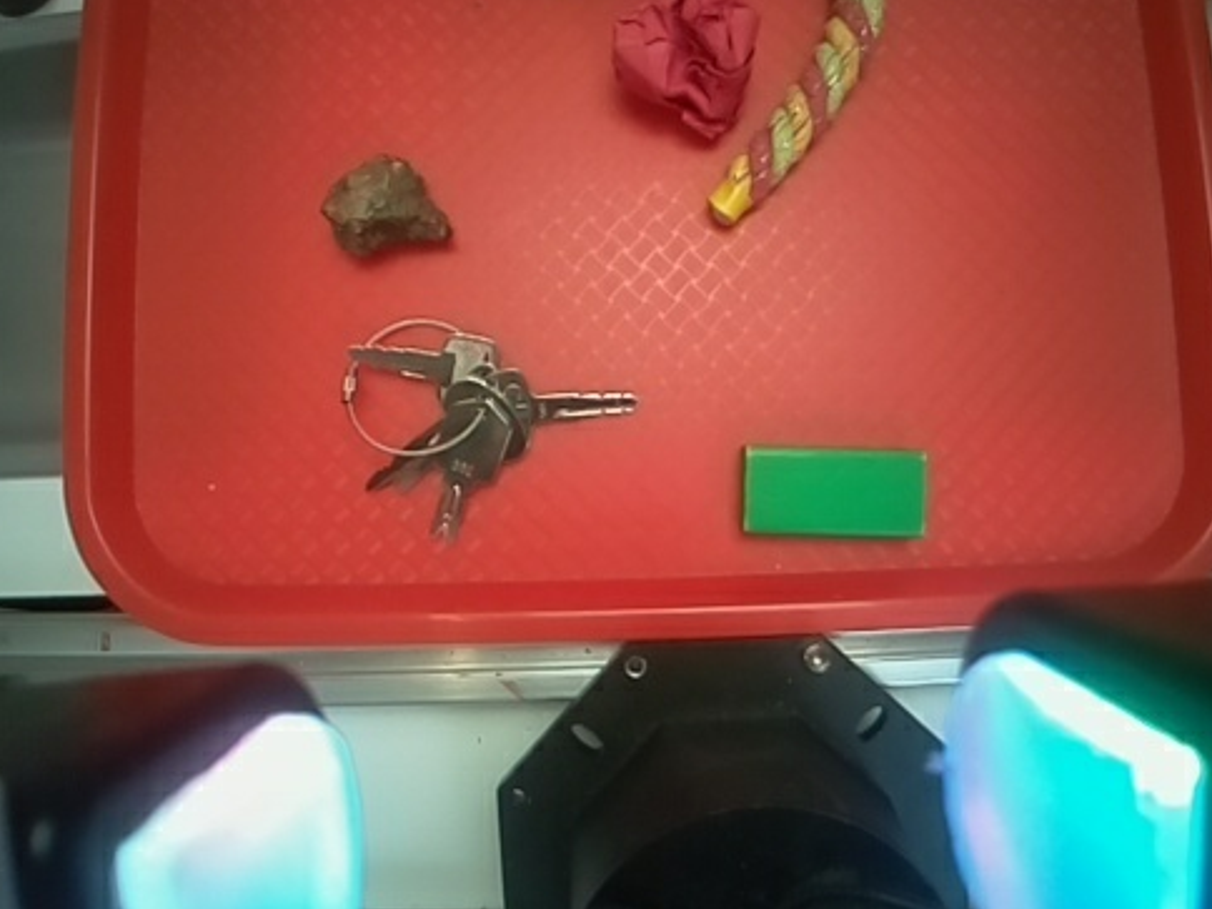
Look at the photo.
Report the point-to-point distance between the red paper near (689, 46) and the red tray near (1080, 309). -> In the real scene, the red paper and the red tray are separated by 16.4cm, point to point.
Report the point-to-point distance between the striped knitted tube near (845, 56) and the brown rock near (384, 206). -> In the real scene, the striped knitted tube and the brown rock are separated by 16.4cm, point to point.
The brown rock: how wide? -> The true width of the brown rock is 3.5cm.
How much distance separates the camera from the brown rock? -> The camera is separated from the brown rock by 26.5cm.
